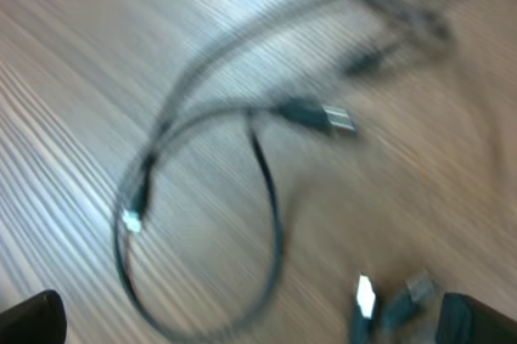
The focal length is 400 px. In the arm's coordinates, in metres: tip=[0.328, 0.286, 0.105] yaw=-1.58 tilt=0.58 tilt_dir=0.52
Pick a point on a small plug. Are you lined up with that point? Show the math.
Small plug: pixel (327, 119)
Spot straight below the gripper: (329, 249)
Error right in the picture ≈ 0.000 m
Error up in the picture ≈ 0.068 m
Picture right, in the arm's axes = (cos(yaw), sin(yaw)) = (cos(-1.58), sin(-1.58)) = (-0.009, -1.000)
Picture up, in the arm's axes = (-sin(yaw), cos(yaw)) = (1.000, -0.009)
Move = error right · picture right + error up · picture up = 0.000 · (-0.009, -1.000) + 0.068 · (1.000, -0.009) = (0.068, -0.001) m
Goal = tip + move = (0.328, 0.286) + (0.068, -0.001) = (0.396, 0.285) m
Length of the move = √(0.068² + (-0.001)²) = 0.068 m
Lined up (within 0.02 m)? 0.068 ≥ 0.02, so no
